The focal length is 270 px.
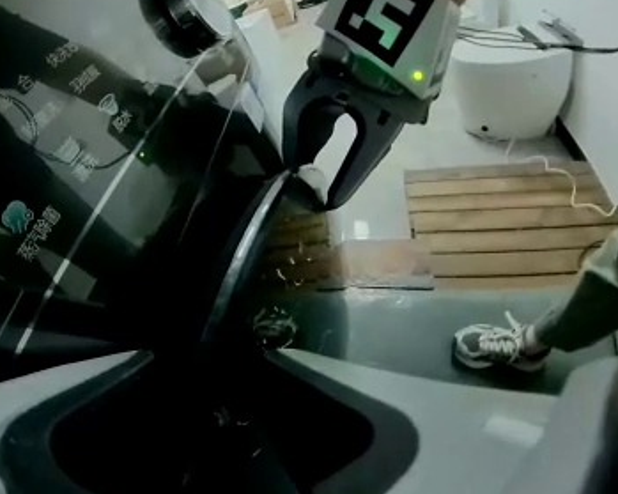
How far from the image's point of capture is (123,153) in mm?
84

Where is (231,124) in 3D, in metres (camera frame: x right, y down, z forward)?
(-0.051, -0.087, 0.171)

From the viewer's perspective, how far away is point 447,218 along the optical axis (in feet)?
3.613

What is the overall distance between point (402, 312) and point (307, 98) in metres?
0.726

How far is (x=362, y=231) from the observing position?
1272 mm

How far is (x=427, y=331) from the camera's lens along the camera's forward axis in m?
0.771

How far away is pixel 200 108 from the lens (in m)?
0.136

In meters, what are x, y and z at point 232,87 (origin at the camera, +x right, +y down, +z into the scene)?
(-0.051, -0.122, 0.176)

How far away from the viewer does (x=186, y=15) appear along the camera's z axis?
0.107 metres

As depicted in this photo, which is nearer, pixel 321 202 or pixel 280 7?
pixel 321 202

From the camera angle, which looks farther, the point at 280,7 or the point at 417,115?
the point at 280,7

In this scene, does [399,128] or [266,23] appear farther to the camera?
[266,23]

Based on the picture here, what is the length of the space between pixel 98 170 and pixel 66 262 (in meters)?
0.036

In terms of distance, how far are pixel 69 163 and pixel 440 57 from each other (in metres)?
0.212

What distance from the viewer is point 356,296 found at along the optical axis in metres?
0.858

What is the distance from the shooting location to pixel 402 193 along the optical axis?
1330mm

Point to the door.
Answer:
[239, 262]

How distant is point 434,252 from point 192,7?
3.473 ft
